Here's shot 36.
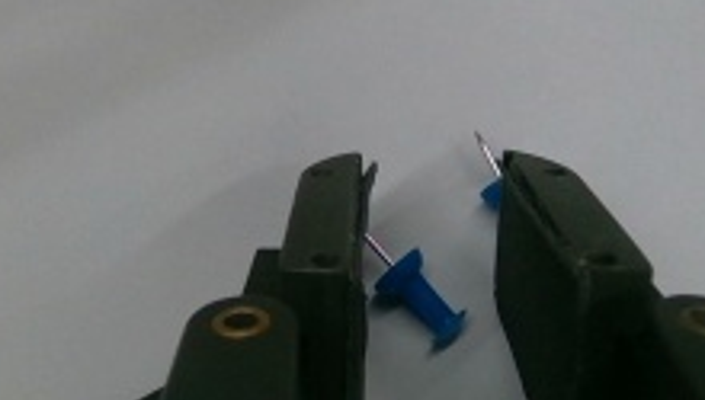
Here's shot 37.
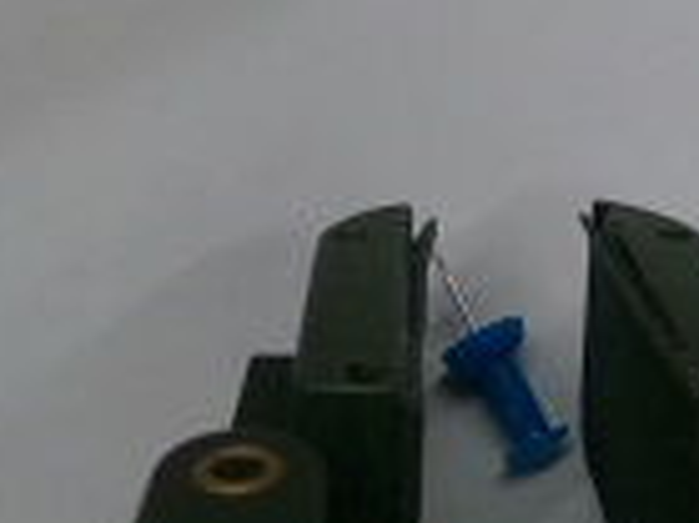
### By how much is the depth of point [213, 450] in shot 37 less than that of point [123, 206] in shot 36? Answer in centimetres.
4.6 centimetres.

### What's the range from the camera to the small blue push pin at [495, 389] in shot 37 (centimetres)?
10.7 centimetres.

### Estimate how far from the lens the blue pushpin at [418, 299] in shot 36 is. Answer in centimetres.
10.8 centimetres.

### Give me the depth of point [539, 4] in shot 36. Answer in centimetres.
13.3 centimetres.

